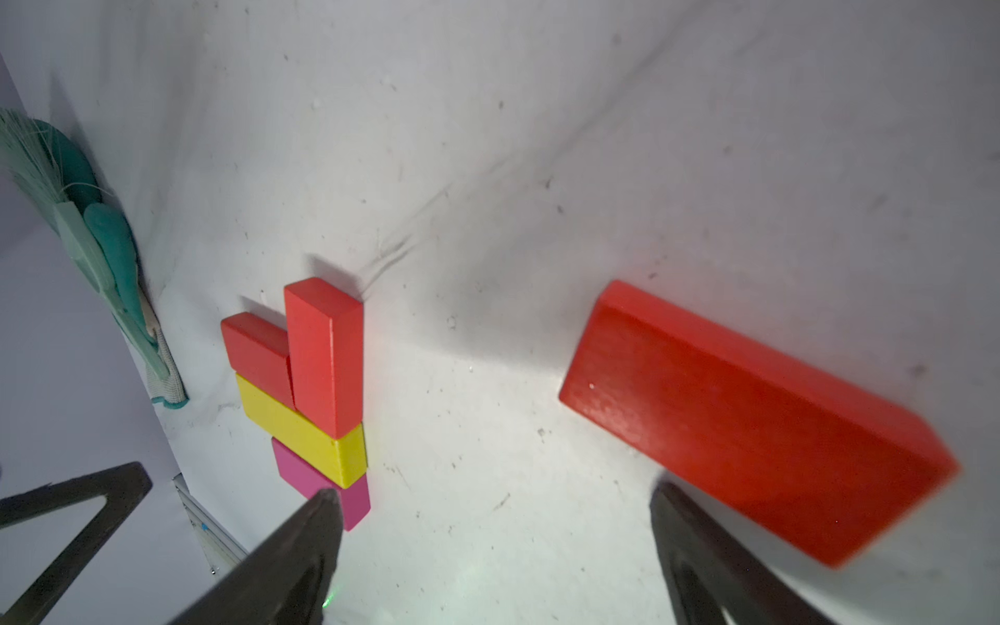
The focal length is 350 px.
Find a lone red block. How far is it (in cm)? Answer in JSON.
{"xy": [759, 428], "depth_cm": 6.5}
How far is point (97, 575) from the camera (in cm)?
45.4
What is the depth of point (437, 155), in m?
0.099
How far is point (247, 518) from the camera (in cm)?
33.9
